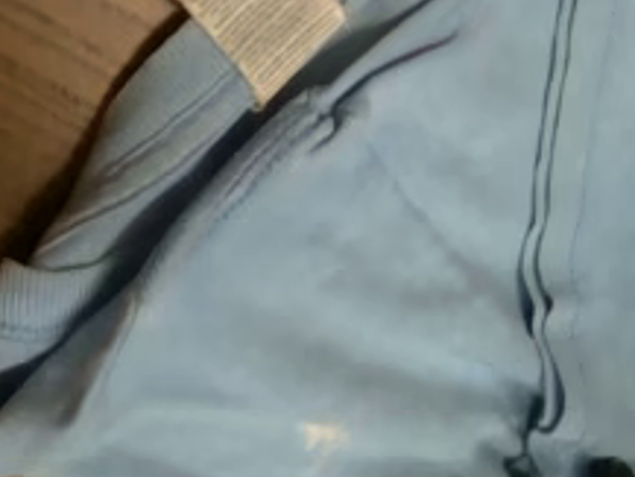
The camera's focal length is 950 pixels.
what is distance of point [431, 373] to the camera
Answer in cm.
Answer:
26.2 centimeters.
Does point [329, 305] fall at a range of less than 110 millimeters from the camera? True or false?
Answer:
false
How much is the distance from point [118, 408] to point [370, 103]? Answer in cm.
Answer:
Around 9.4 centimeters, point to point.
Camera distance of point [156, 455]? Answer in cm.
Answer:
24.1 centimeters or so.
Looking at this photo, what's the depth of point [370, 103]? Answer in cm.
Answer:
Point [370, 103] sits about 22.4 centimeters away.
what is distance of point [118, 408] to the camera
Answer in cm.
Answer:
The camera is 23.0 centimeters from point [118, 408].
